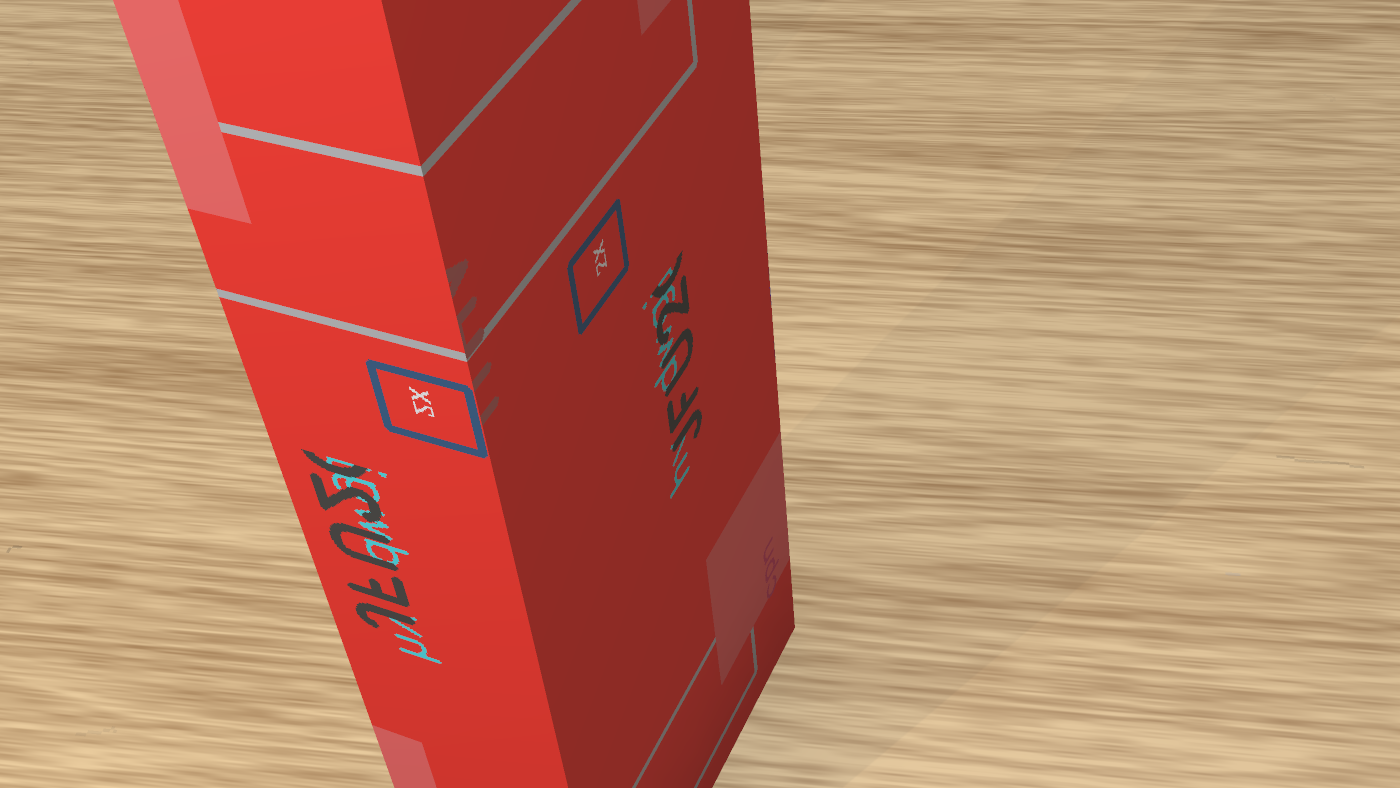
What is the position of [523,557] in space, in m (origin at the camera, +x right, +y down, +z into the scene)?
(-0.023, 0.022, 0.233)

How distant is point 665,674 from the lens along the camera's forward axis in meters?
0.294

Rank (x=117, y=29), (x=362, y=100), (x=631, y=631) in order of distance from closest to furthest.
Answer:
(x=362, y=100) < (x=631, y=631) < (x=117, y=29)

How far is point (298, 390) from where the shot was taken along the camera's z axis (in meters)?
0.225

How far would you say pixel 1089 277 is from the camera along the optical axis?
0.432m

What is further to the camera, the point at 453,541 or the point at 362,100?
the point at 453,541

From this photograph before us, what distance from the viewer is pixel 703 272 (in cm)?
26.8

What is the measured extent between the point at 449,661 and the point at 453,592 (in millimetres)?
18

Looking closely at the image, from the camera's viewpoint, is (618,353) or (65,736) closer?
(618,353)

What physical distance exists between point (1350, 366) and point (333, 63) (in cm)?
29.1

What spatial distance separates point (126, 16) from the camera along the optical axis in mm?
190

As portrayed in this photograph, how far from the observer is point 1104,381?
406 millimetres

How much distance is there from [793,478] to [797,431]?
15mm

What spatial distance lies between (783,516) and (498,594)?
106 millimetres

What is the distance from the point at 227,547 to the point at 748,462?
14.2cm

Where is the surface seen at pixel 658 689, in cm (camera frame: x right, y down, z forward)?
(-0.7, 4.9, 29.3)

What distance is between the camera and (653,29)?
231 millimetres

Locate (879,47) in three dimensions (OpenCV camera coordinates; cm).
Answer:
(5.3, -10.2, 51.4)

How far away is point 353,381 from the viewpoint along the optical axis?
0.717 ft

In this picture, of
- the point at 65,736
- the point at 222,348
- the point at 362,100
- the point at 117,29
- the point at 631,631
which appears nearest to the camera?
the point at 362,100

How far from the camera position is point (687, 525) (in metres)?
0.287

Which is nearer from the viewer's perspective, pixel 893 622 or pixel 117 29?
pixel 893 622

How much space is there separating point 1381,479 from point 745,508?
15.3 cm
